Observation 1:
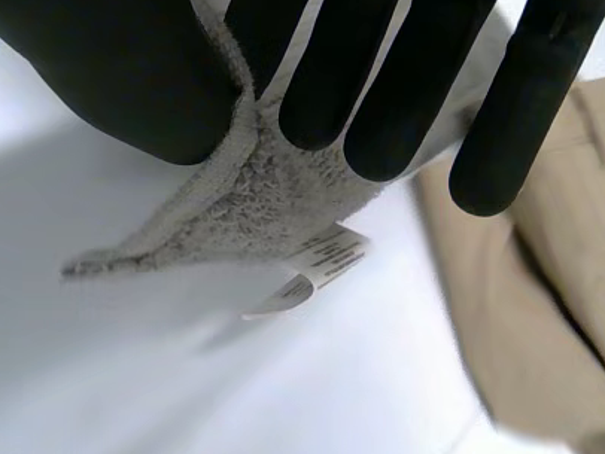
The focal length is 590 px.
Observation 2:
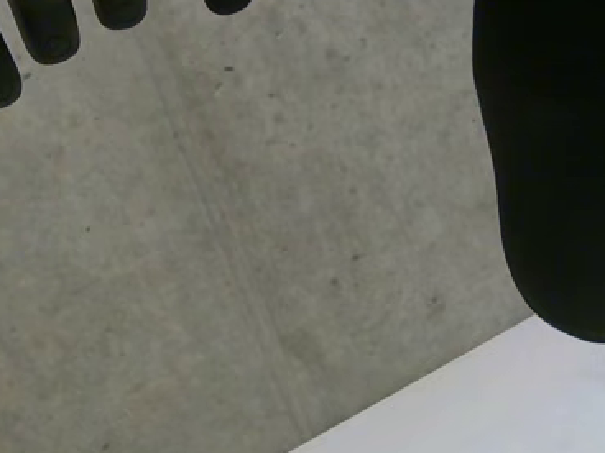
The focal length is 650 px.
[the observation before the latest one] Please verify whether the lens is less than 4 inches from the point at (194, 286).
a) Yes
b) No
b)
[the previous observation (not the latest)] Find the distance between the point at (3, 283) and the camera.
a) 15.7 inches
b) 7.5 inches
b)
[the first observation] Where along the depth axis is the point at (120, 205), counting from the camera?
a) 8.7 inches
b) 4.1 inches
a)
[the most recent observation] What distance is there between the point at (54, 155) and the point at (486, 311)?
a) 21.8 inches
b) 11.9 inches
a)
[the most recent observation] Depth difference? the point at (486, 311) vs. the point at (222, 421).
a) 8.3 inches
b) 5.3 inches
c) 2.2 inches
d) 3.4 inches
b)
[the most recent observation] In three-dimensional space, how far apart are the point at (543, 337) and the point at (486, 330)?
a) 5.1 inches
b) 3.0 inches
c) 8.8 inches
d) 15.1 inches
b)
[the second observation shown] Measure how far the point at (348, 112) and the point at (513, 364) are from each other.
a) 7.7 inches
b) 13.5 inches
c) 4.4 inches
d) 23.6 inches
b)
